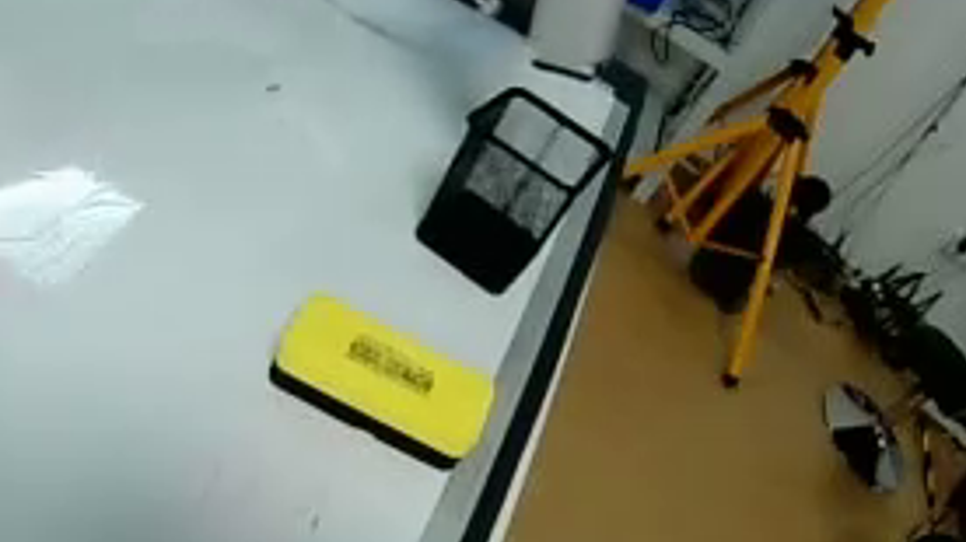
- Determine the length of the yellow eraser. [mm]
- 111 mm
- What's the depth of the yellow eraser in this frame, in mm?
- 365 mm
